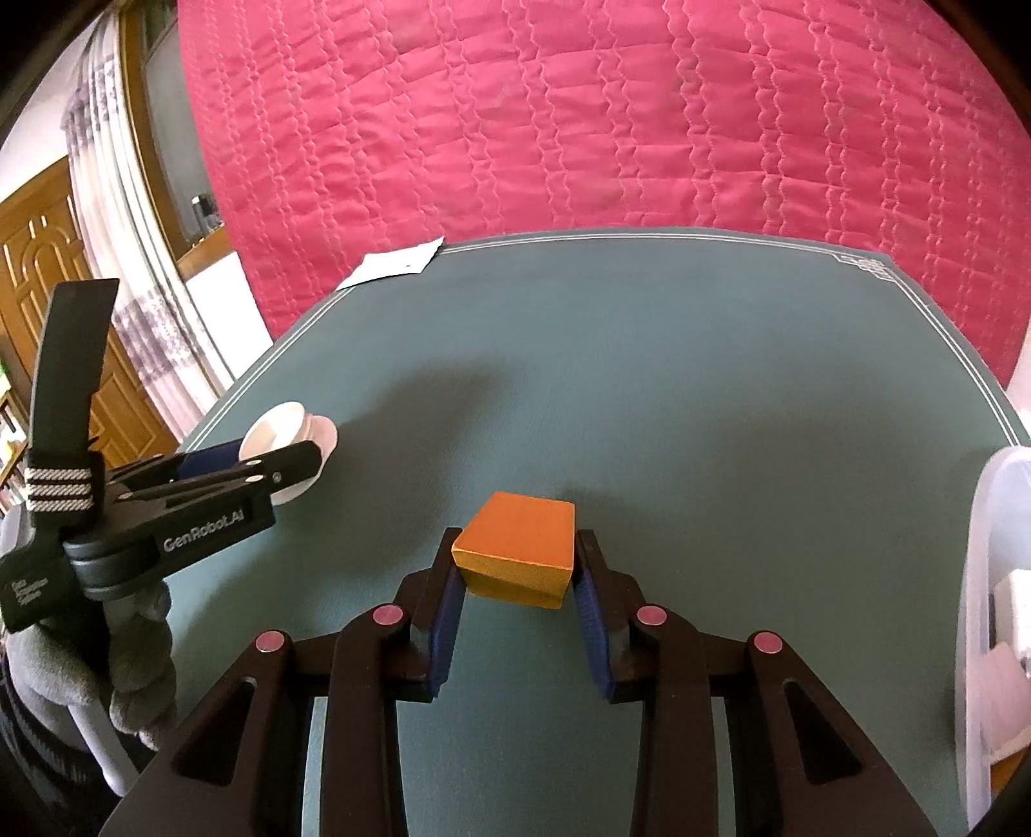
**How wide does the orange block measure? Give it in inches.**
1.3 inches

**Report the depth value at the orange block. Give it in inches.**
4.1 inches

